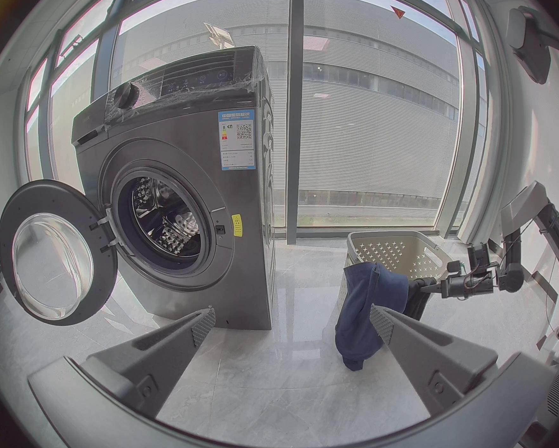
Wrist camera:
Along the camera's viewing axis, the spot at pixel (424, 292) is 362 mm out.
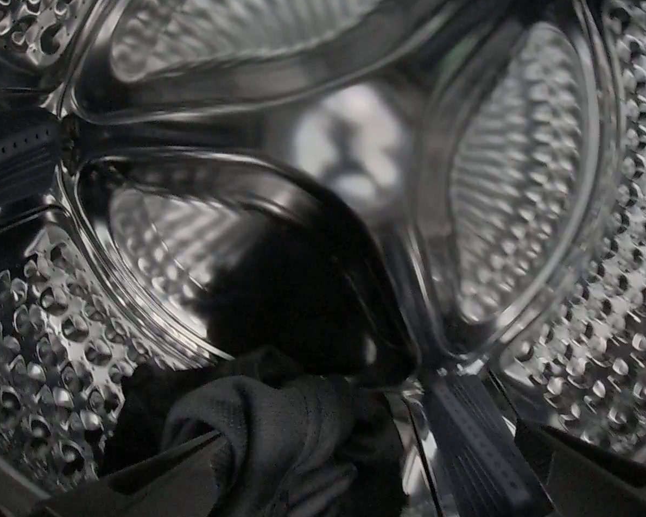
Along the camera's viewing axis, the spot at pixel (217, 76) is 177 mm out.
